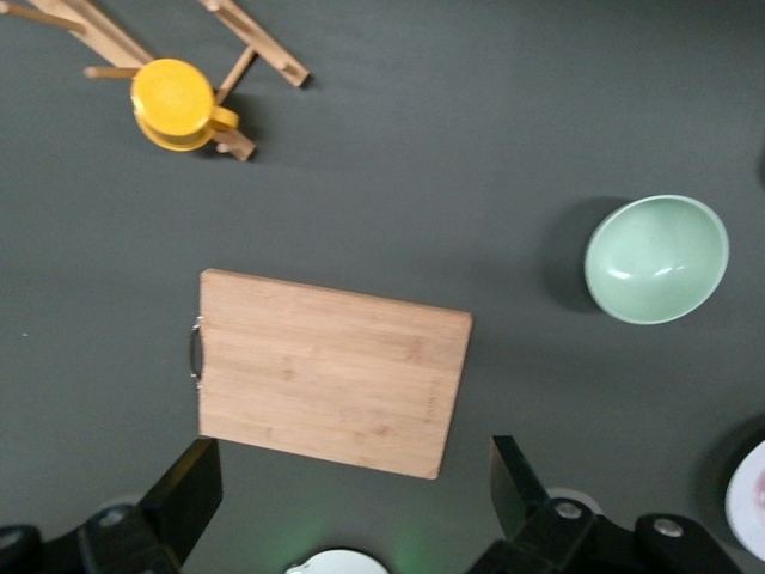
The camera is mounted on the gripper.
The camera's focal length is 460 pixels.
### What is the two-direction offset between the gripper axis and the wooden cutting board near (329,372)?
The alignment correction needed for the wooden cutting board near (329,372) in the end effector's frame is 62 mm to the left and 77 mm down.

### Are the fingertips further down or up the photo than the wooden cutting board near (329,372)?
In the photo, the fingertips appear further down.

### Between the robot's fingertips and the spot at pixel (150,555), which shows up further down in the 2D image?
The spot at pixel (150,555) is further down in the 2D image.

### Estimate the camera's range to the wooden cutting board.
Judging by eye, the wooden cutting board is 588 mm from the camera.

